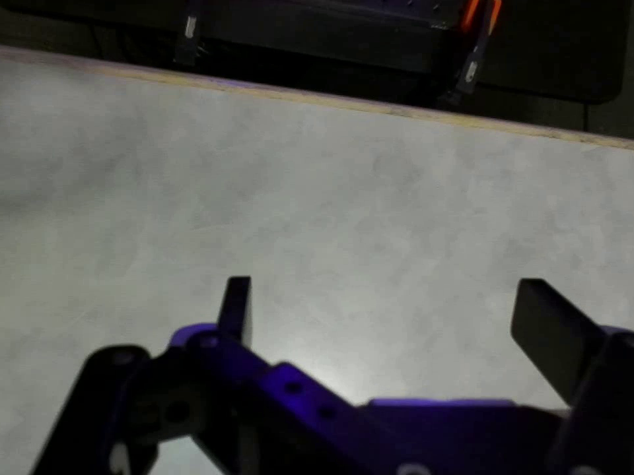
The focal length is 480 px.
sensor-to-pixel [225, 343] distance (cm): 11.4
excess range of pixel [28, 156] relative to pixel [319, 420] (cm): 28.1
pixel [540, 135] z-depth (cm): 47.1
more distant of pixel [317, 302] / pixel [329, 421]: pixel [317, 302]
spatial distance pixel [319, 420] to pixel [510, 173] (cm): 43.1
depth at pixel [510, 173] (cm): 46.3
